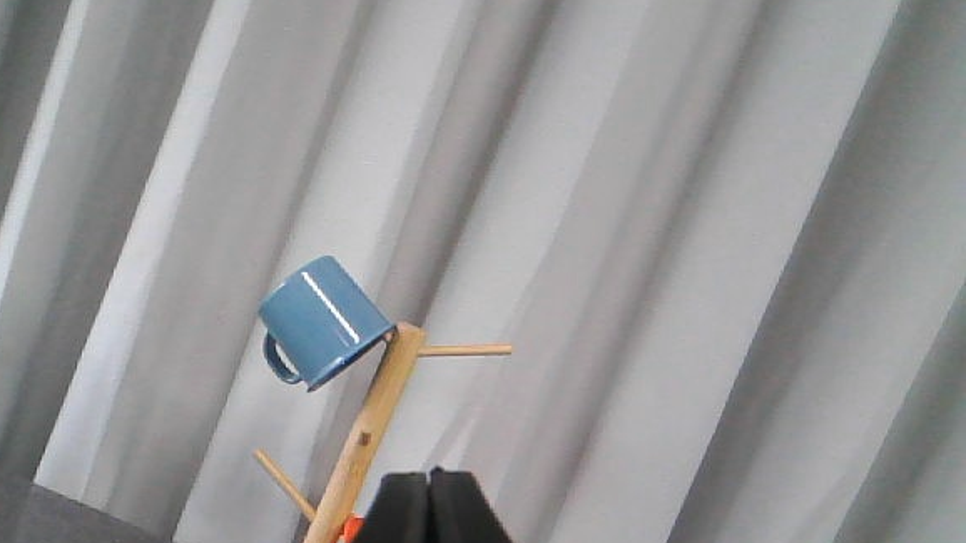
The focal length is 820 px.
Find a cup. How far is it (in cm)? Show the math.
Pixel: (321, 319)
Edge pixels: (279, 286), (349, 365)
Size in pixels = sqrt((349 - 279)**2 + (365 - 286)**2) = 106 px
Actual size ~ 6.8 cm
Distance from the camera = focal length * actual size / size in pixels = 820 * 6.8 / 106 = 52.6 cm
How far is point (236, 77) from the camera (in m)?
0.66
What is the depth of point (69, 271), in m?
0.75
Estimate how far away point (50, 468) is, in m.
0.75
